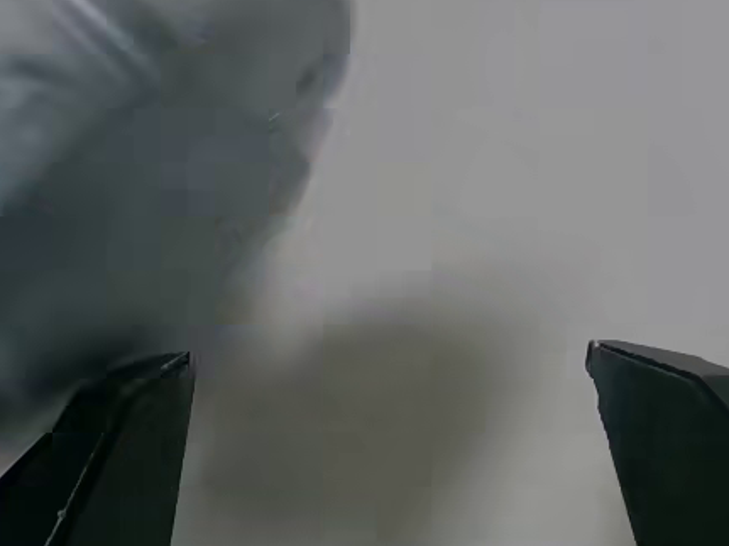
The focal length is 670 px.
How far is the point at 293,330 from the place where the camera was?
0.155 meters

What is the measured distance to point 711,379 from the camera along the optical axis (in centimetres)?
7.8

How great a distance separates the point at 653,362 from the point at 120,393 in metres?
0.067

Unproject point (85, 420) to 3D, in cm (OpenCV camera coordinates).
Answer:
(-3.1, 1.6, 7.1)

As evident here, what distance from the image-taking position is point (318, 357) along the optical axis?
0.154 metres

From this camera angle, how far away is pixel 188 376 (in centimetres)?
8.5

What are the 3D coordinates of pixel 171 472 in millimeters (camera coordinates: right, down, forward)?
(-26, 27, 86)

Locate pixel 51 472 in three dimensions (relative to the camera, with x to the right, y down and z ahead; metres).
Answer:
(-0.031, 0.020, 0.063)

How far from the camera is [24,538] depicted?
0.187ft

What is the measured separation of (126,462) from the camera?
7.1 cm

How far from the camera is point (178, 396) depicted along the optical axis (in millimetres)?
86

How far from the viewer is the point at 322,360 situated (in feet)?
0.506

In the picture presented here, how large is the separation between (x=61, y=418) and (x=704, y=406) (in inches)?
2.82

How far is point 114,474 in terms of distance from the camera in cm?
6.7
